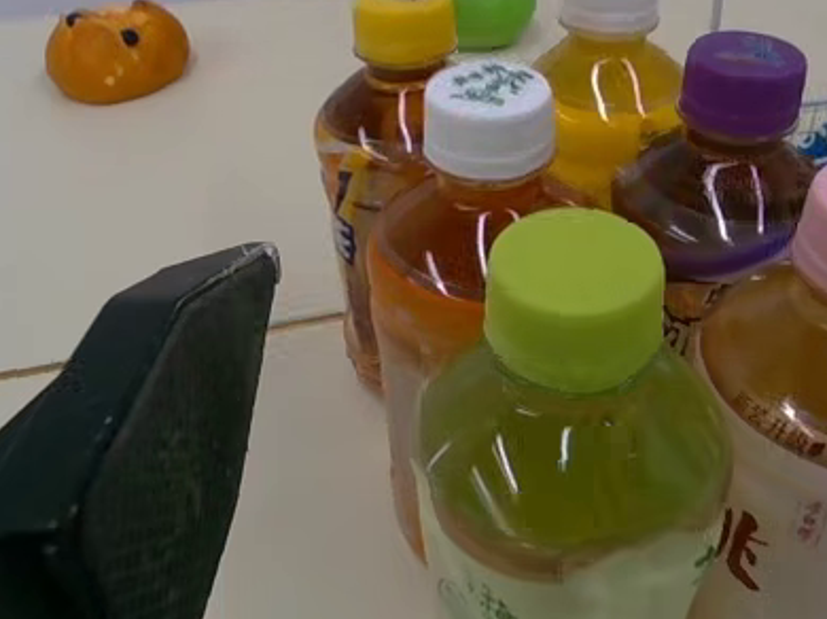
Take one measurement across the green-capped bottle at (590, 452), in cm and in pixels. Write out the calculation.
True size ≈ 5.7 cm
Edges: (416, 452), (730, 452)
Size in pixels = 730 − 416 = 314 px
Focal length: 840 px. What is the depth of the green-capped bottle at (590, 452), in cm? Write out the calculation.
Distance = focal length × true size ÷ size in pixels = 840 × 5.7 ÷ 314 = 15.2 cm
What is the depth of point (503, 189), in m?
0.192
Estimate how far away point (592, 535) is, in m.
0.138
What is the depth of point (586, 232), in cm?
15.0
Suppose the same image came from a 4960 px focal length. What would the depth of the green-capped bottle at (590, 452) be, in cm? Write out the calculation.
Distance = focal length × true size ÷ size in pixels = 4960 × 5.7 ÷ 314 = 90.0 cm
